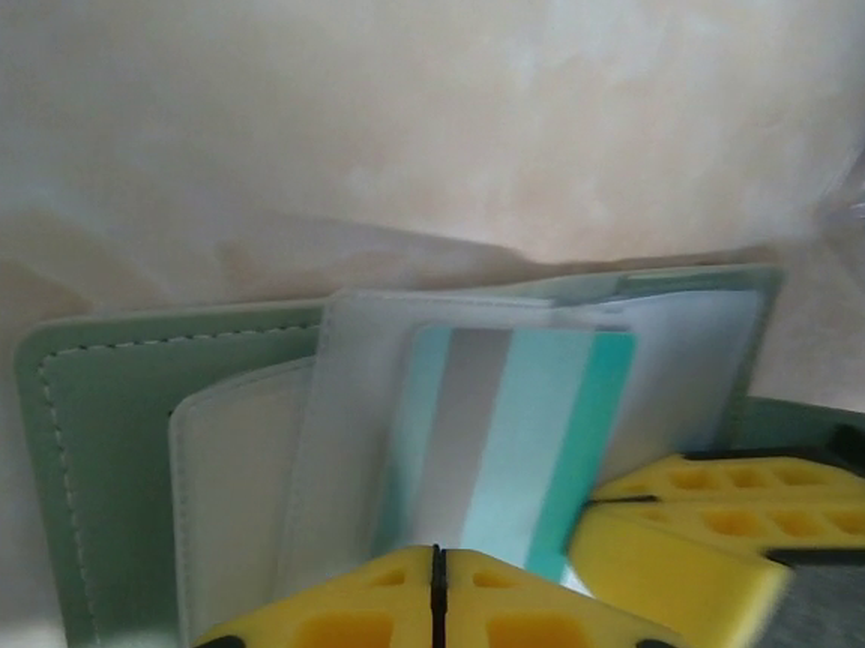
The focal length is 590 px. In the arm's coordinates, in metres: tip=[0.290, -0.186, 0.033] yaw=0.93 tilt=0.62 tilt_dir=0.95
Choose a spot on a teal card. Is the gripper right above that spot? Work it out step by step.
Teal card: at (506, 432)
Spot straight below the gripper: (400, 534)
Offset right in the image: about 0.023 m
Offset up in the image: about 0.013 m
Image right, in the arm's axes = (cos(yaw), sin(yaw)) = (cos(0.93), sin(0.93)) = (0.598, 0.802)
Image up, in the arm's axes = (-sin(yaw), cos(yaw)) = (-0.802, 0.598)
Move = offset right * image right + offset up * image up = 0.023 * (0.598, 0.802) + 0.013 * (-0.802, 0.598) = (0.003, 0.026) m
Goal = tip + move = (0.290, -0.186) + (0.003, 0.026) = (0.293, -0.160) m
Distance to move = sqrt(0.003^2 + 0.026^2) = 0.026 m
Lined up (within 0.02 m)? 0.026 >= 0.02, so no
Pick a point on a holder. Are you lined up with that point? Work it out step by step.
Holder: at (108, 449)
Spot straight below the gripper: (400, 534)
Offset right in the image: about -0.039 m
Offset up in the image: about 0.029 m
Image right, in the arm's axes = (cos(yaw), sin(yaw)) = (cos(0.93), sin(0.93)) = (0.598, 0.802)
Image up, in the arm's axes = (-sin(yaw), cos(yaw)) = (-0.802, 0.598)
Move = offset right * image right + offset up * image up = -0.039 * (0.598, 0.802) + 0.029 * (-0.802, 0.598) = (-0.047, -0.014) m
Goal = tip + move = (0.290, -0.186) + (-0.047, -0.014) = (0.243, -0.200) m
Distance to move = sqrt((-0.047)^2 + (-0.014)^2) = 0.049 m
Lined up (within 0.02 m)? 0.049 >= 0.02, so no
